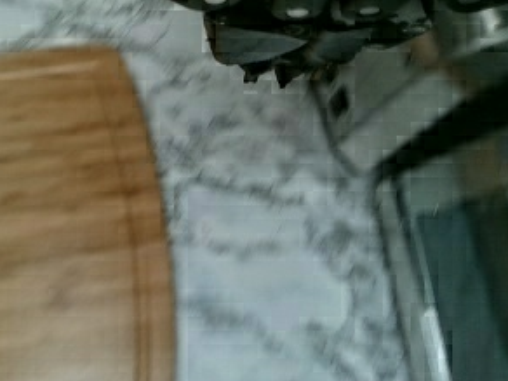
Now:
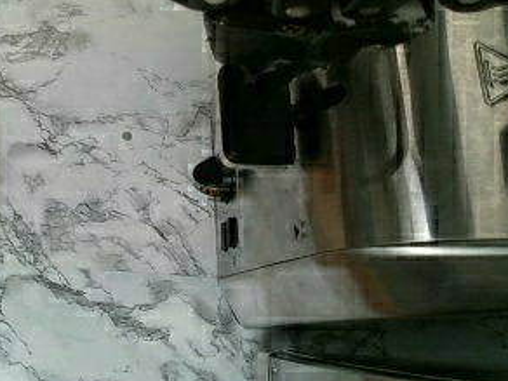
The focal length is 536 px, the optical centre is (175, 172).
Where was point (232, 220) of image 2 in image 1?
[340, 90]
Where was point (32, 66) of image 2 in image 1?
[147, 26]
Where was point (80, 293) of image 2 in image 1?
[231, 183]
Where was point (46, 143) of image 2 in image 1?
[174, 81]
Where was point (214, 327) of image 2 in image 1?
[334, 189]
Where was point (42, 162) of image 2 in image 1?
[176, 96]
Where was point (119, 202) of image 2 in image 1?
[240, 112]
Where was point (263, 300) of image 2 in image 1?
[381, 138]
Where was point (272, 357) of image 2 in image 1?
[393, 181]
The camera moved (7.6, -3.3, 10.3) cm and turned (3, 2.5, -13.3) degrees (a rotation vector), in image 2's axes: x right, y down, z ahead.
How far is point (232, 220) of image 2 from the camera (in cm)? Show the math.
In image 1: (340, 90)
Lens distortion: small
With the camera's turn undone = (340, 90) rotated by (-3, -2.5, 13.3) degrees = (325, 156)
Disparity in x = 325 - 232 = 93 px
Pixels from centre = 325 - 175 = 150 px
Depth = (focal length * move right - pixels from centre * move ahead) / disparity = (536 * 7.6 - 150 * 10.3) / 93 = (4073.6 - 1545) / 93 = 2528.6 / 93 = 27.2 cm
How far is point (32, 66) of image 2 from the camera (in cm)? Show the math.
In image 1: (147, 26)
Lens distortion: small
With the camera's turn undone = (147, 26) rotated by (-3, -2.5, 13.3) degrees = (155, 50)
Disparity in x = 155 - 32 = 123 px
Pixels from centre = 155 - 175 = -20 px
Depth = (focal length * move right - pixels from centre * move ahead) / disparity = (536 * 7.6 - (-20) * 10.3) / 123 = (4073.6 - (-206)) / 123 = 4279.6 / 123 = 34.8 cm
